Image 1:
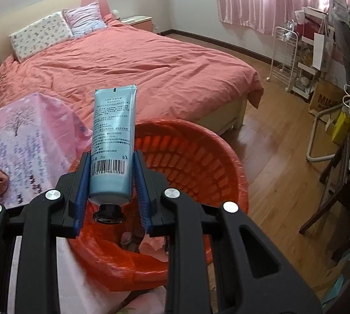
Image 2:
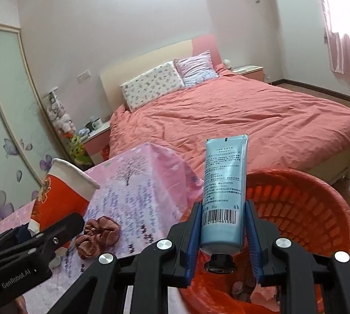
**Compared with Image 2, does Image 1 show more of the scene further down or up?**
Down.

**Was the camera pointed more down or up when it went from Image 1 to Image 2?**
Up.

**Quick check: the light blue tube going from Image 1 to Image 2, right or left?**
Right.

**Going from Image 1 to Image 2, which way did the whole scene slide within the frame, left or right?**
Right.

